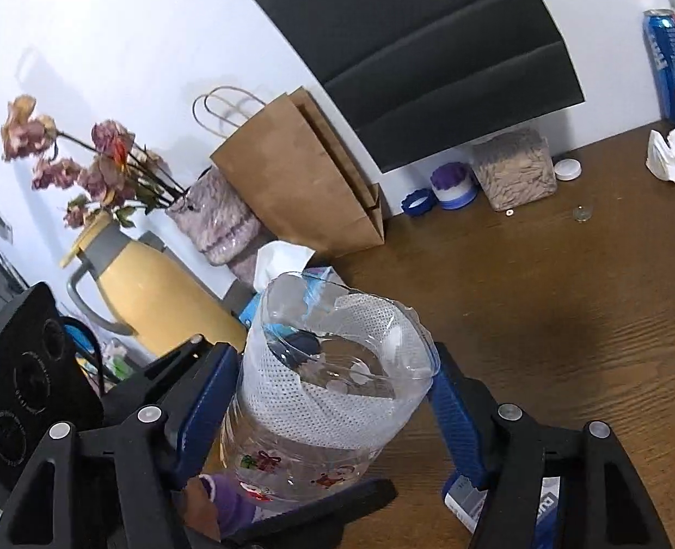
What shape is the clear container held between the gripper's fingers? cylindrical
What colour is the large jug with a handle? The jug is yellow with grey parts.
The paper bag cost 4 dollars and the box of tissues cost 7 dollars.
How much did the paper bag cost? 4 dollars
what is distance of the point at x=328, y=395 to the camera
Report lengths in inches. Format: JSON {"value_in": 3.4}
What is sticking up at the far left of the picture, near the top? dried flowers
